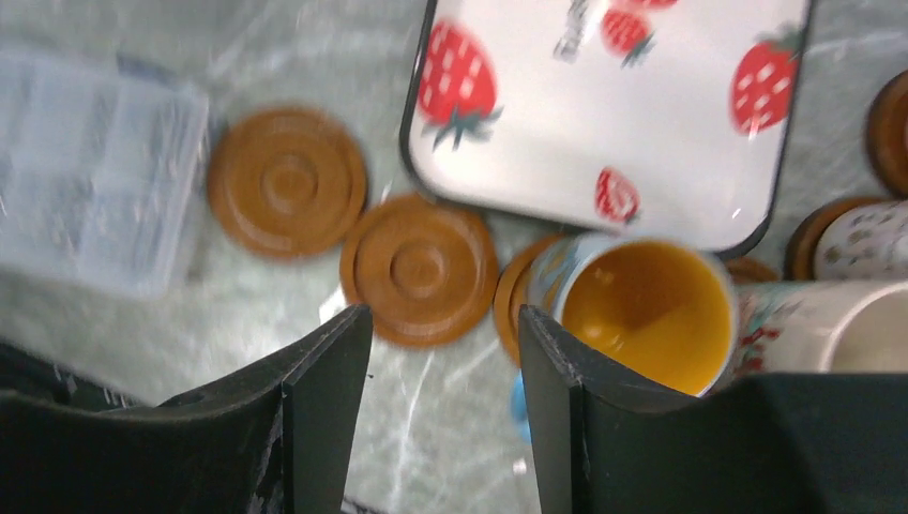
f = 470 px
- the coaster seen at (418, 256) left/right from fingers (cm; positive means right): -2.6
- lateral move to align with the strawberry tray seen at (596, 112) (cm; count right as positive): 10.2
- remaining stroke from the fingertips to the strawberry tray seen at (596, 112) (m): 0.212
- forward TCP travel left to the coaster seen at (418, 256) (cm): 12.8
